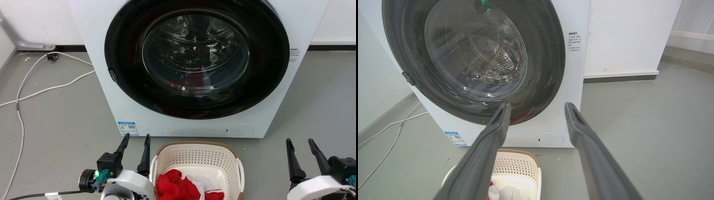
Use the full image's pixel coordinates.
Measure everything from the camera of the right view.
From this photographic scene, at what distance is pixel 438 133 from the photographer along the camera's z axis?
85.8 cm

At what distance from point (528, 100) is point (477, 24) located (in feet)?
0.853

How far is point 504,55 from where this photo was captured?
438 millimetres

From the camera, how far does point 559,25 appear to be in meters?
0.289

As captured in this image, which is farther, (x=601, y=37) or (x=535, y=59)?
(x=601, y=37)

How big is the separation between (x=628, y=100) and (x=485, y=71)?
0.838 metres

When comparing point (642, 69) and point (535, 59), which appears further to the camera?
point (642, 69)

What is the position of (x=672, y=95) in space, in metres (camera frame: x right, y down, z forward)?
(0.852, -0.025, 0.818)

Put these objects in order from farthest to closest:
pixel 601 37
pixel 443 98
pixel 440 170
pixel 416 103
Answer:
pixel 416 103 > pixel 601 37 > pixel 440 170 > pixel 443 98

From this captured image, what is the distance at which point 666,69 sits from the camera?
105.1 cm

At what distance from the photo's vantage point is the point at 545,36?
0.306m

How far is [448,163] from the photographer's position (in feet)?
2.199

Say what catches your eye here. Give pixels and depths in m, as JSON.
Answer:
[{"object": "basket", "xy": [517, 166], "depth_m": 0.548}]

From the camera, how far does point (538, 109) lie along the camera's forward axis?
434mm

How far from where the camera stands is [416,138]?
845mm

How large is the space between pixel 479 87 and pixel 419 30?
228 mm

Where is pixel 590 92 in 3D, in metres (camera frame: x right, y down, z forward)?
(0.387, -0.047, 0.960)

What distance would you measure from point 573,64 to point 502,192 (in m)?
0.514
